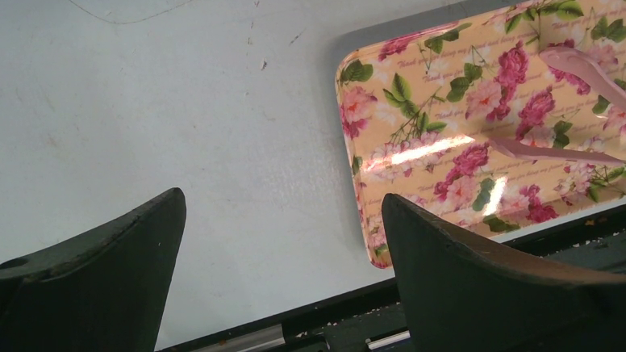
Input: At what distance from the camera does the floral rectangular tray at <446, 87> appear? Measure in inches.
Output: 11.5 inches
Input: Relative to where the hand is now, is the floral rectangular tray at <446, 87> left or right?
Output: right
